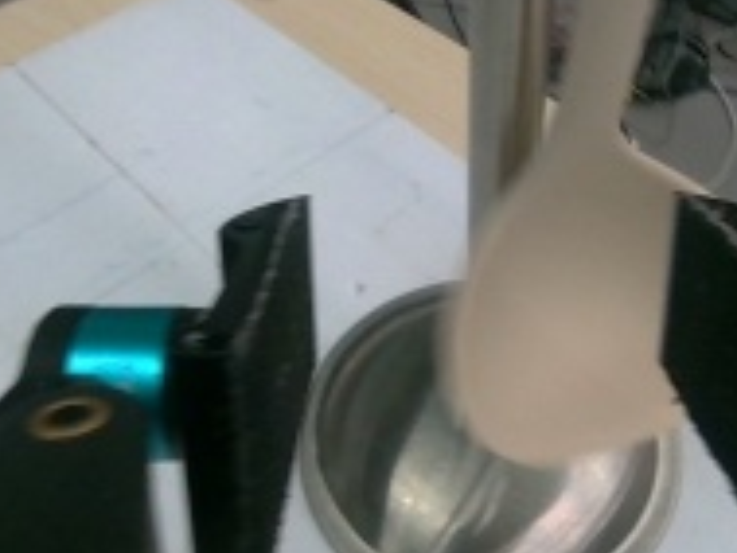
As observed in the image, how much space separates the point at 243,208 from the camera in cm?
42.1

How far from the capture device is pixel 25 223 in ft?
1.387

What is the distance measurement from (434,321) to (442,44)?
219mm

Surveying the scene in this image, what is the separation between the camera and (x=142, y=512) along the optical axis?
0.194 ft

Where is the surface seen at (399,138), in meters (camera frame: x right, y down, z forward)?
(0.017, -0.074, 0.446)

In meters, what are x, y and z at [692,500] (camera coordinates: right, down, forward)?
(0.120, 0.083, 0.314)

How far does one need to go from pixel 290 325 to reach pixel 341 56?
438mm

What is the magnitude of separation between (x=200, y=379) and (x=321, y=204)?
1.144ft

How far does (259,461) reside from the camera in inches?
3.13

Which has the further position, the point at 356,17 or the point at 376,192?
the point at 356,17

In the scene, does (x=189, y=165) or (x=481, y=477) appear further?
(x=189, y=165)

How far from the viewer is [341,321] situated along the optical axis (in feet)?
1.232

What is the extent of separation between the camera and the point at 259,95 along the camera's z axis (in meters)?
0.475

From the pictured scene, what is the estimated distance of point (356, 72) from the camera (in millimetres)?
497

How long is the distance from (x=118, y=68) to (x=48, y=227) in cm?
12.5

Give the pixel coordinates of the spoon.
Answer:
(575, 294)

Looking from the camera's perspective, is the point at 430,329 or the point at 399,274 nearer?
the point at 430,329

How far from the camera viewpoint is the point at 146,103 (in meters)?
0.476
